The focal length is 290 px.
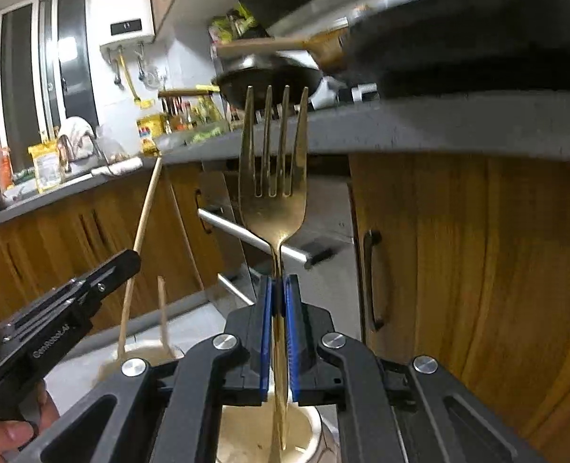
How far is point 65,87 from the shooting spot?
4.288ft

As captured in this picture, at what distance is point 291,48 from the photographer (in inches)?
19.12

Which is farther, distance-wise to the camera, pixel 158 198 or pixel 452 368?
pixel 158 198

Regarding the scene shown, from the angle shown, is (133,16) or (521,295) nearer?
(521,295)

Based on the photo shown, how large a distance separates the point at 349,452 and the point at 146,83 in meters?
1.92

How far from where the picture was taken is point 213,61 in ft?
4.80

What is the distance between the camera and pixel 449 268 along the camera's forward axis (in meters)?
0.26

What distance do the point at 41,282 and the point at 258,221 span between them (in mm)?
1355

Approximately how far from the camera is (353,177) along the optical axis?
0.33 metres

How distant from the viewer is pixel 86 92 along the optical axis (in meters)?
1.39

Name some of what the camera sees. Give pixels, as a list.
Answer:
- gold fork (274, 178)

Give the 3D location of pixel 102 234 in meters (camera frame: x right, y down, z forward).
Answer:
(-0.787, 0.022, 1.087)

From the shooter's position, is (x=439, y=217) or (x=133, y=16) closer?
(x=439, y=217)

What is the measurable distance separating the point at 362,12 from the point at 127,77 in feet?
5.76

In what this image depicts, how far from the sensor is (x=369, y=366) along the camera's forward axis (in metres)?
0.07

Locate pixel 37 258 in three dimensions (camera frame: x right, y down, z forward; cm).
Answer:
(-106.9, 13.7, 91.9)

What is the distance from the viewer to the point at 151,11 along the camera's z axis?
124.2 centimetres

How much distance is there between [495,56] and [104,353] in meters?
1.58
